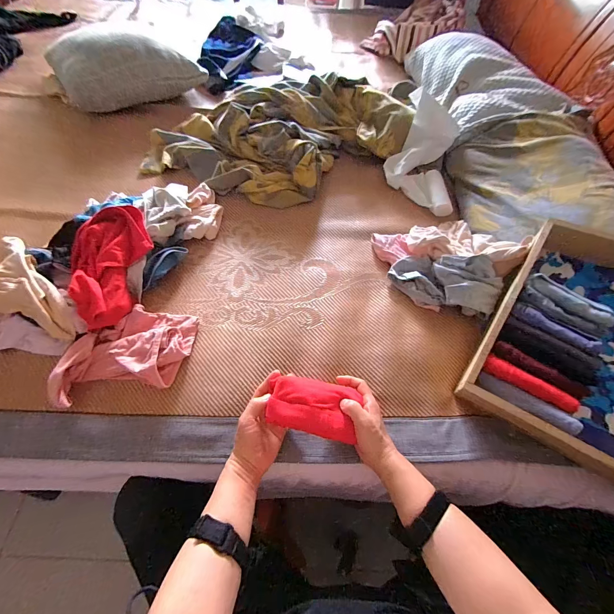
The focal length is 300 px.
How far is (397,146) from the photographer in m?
0.81

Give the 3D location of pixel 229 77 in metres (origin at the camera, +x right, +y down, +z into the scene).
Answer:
(-0.267, -0.784, 1.014)

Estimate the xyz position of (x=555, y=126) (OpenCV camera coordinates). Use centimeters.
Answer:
(60.3, -43.8, 72.0)

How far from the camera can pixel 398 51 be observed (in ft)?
3.67

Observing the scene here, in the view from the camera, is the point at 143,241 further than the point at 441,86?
No

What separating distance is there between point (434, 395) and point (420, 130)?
0.70 metres

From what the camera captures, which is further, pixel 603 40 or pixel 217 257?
pixel 603 40

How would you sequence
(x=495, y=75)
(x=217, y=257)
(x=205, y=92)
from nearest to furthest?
(x=217, y=257), (x=495, y=75), (x=205, y=92)

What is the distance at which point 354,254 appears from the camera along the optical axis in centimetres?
68.2

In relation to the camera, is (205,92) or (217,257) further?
(205,92)

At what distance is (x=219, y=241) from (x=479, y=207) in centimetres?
61.7

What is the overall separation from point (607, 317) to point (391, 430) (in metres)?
0.39

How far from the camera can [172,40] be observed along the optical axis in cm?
114.4

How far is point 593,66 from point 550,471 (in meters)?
1.10

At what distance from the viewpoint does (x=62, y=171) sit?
788 mm

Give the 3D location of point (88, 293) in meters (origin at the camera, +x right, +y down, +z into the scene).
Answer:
(-0.377, -0.023, 0.511)

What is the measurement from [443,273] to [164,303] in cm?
55.1

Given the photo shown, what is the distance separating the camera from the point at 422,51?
1.04m

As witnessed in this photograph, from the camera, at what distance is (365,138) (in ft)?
2.61

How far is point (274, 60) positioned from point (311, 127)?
20.06 inches

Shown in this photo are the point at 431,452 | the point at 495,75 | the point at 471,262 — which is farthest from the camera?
the point at 495,75

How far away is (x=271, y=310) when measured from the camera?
0.59 metres

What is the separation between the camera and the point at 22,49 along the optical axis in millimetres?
1063
